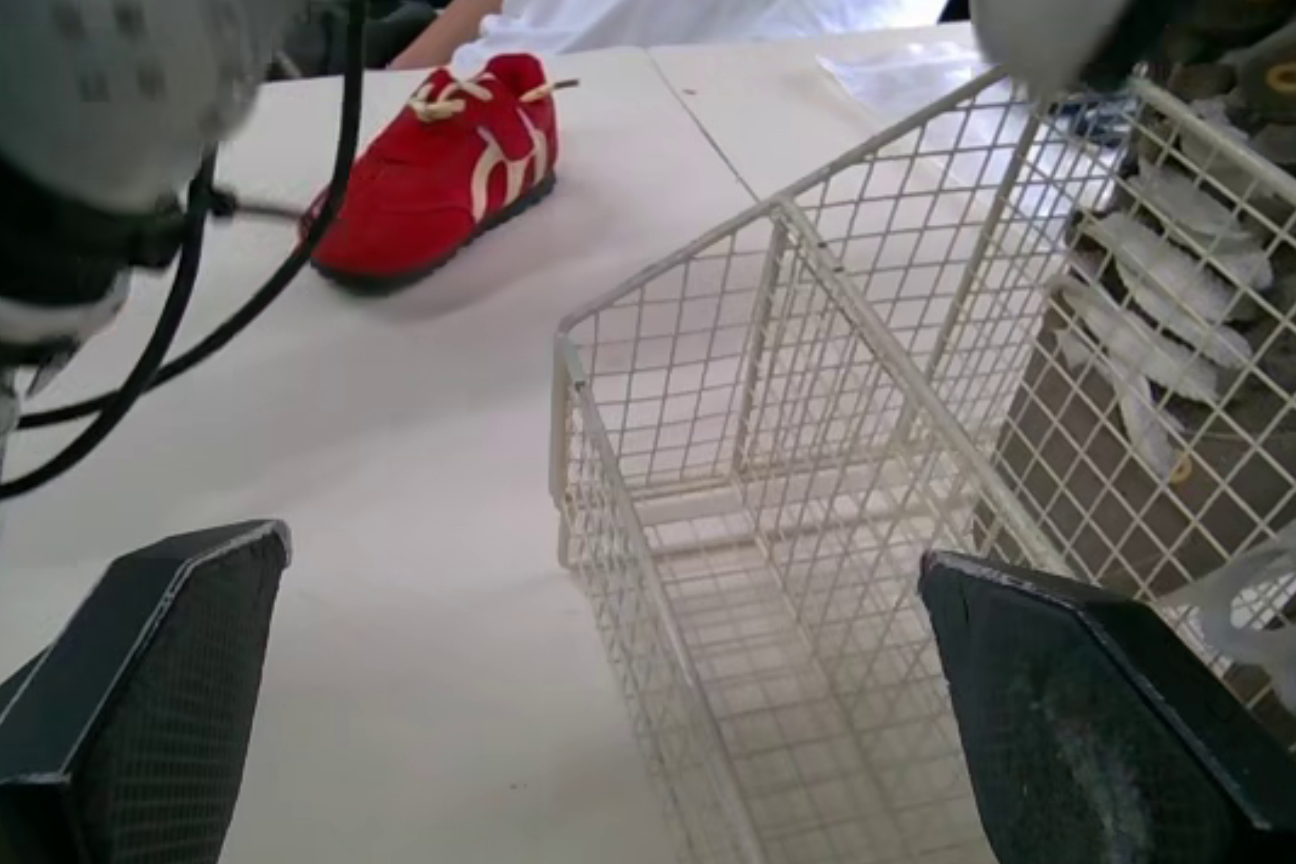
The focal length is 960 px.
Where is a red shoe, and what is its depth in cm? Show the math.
Location: (464, 158)
Edges: (389, 127), (489, 227)
Apparent size = sqrt((489 - 389)^2 + (227 - 127)^2) = 141 px
Actual size ≈ 6.8 cm
Depth = focal length * actual size / apparent size = 960 * 6.8 / 141 = 46.3 cm
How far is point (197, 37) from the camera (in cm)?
18.4
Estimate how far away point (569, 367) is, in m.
0.30
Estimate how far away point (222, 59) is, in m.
0.19
